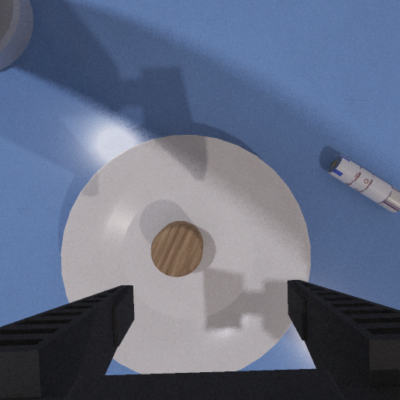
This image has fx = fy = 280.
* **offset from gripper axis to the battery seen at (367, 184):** Right: 5.0 inches / up: 2.2 inches
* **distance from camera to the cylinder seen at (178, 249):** 8.5 inches
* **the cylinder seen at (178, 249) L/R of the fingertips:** Left
